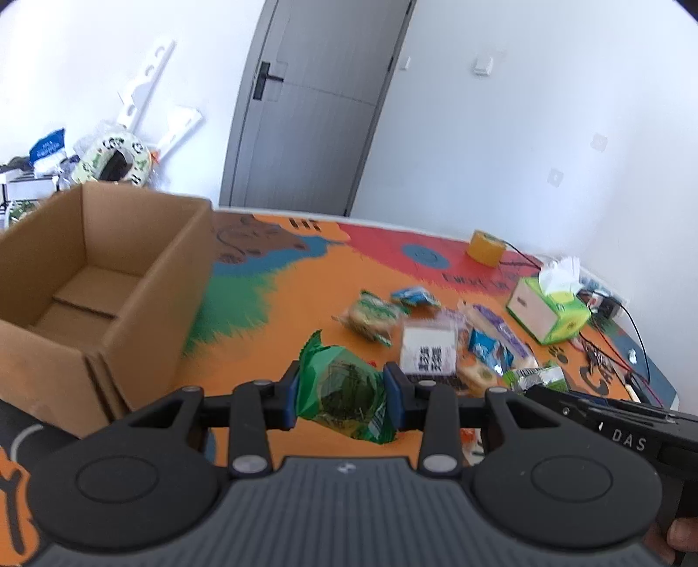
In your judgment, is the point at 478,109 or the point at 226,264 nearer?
the point at 226,264

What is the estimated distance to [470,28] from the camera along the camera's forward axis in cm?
104.1

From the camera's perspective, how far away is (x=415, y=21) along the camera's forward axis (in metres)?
1.41

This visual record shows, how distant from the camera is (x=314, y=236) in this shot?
1.659 ft

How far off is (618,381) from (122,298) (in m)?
0.69

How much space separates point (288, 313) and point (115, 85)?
180.8 cm

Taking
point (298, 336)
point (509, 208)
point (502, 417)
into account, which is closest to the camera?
point (502, 417)

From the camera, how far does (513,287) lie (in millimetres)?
572

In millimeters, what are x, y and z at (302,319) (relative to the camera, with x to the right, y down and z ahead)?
(-43, 27, 323)

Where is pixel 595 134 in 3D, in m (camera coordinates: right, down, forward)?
(0.735, -0.467, 0.658)

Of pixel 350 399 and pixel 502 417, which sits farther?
pixel 350 399

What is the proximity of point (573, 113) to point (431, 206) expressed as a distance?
77.4 cm

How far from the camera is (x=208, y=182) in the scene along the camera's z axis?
1.70 m

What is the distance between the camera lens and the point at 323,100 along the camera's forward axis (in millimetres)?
1658

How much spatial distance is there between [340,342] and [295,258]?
6.34 inches

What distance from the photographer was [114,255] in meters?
0.27

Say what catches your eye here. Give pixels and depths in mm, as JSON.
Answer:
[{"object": "desk", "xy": [279, 314], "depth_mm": 321}, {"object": "green snack bag", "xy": [345, 393], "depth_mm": 129}, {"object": "open cardboard box", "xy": [100, 279], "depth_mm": 261}]

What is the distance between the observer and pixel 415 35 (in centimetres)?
141.8
